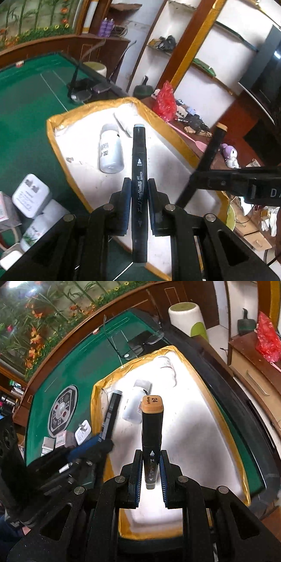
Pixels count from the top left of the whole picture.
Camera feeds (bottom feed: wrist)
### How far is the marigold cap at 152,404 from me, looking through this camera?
Roughly 8.0 centimeters.

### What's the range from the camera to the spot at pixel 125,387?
Roughly 27.2 centimeters.

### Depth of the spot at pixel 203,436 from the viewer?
Roughly 18.1 centimeters.

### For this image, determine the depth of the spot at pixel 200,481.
Roughly 16.1 centimeters.

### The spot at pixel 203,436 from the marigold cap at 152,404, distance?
Roughly 13.6 centimeters.

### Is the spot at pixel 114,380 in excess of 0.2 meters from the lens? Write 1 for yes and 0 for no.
1

